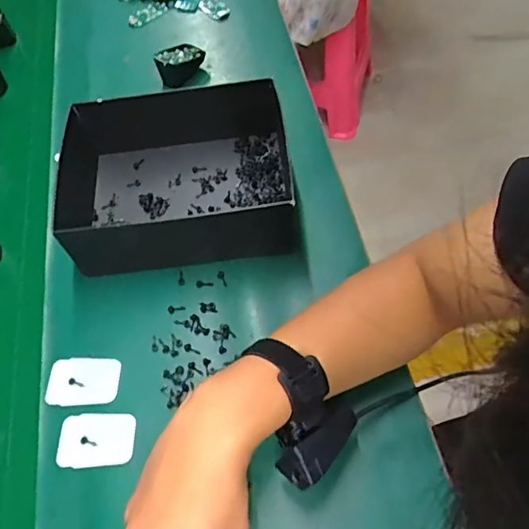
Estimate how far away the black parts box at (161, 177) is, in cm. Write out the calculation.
Edge pixels: (55, 192), (290, 164)
True size ≈ 25.9 cm
Apparent size = √((290 − 55)² + (192 − 164)²) = 237 px
Focal length ≈ 500 px
Depth = focal length × true size ÷ apparent size = 500 × 25.9 ÷ 237 = 54.6 cm
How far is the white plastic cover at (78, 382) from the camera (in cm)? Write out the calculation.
Edge pixels: (48, 381), (118, 384)
True size ≈ 6.8 cm
Apparent size = √((118 − 48)² + (384 − 381)²) = 70 px
Depth = focal length × true size ÷ apparent size = 500 × 6.8 ÷ 70 = 48.6 cm
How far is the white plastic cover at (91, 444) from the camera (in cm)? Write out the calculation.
Edge pixels: (58, 441), (134, 441)
True size ≈ 6.8 cm
Apparent size = 134 − 58 = 76 px
Depth = focal length × true size ÷ apparent size = 500 × 6.8 ÷ 76 = 44.7 cm
